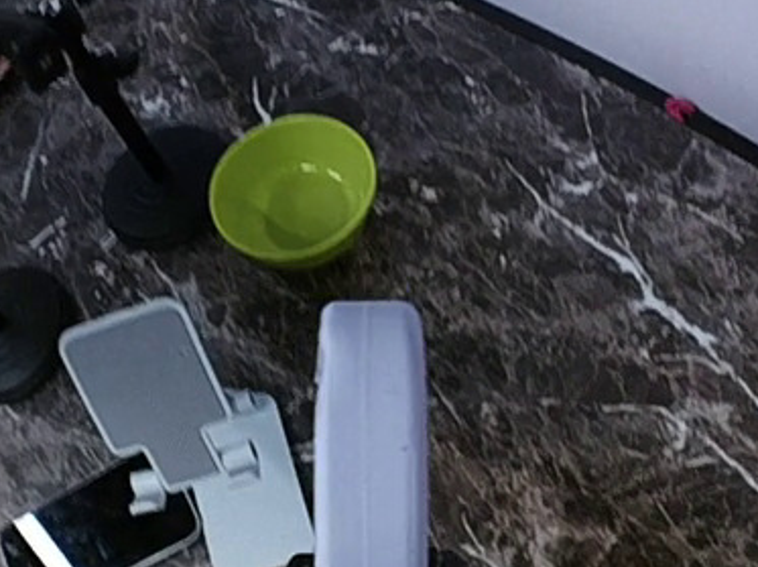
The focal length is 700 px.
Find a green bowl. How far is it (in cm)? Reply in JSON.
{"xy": [293, 187], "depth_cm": 50.1}
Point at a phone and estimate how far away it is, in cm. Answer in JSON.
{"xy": [68, 551], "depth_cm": 39.2}
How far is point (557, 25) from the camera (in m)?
0.57
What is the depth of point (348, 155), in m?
0.48
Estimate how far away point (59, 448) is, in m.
0.44
